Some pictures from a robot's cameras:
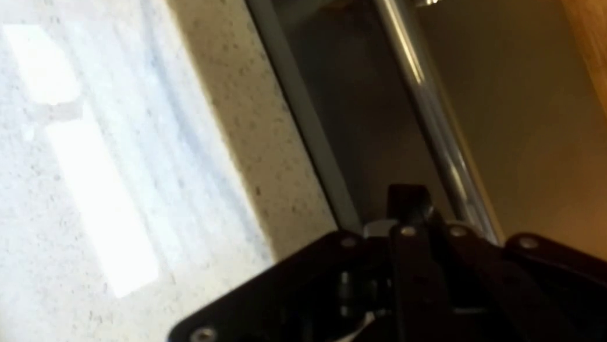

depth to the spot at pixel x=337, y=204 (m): 0.172
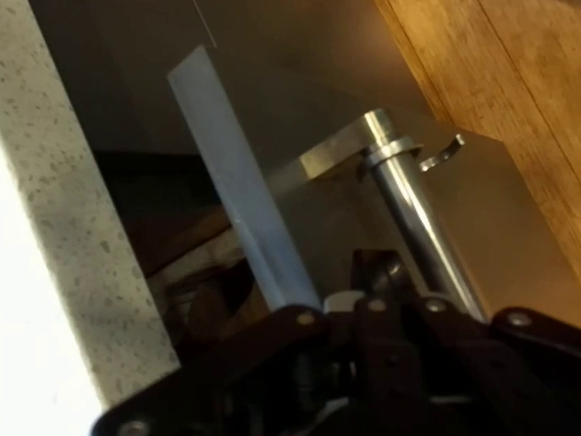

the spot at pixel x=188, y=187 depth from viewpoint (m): 0.308
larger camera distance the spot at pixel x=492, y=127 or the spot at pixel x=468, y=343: spot at pixel x=492, y=127
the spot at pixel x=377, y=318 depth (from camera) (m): 0.122
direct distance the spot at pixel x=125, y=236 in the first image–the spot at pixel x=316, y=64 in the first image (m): 0.124
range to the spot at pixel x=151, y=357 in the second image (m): 0.176
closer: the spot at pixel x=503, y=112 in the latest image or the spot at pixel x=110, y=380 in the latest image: spot at pixel x=110, y=380 in the latest image
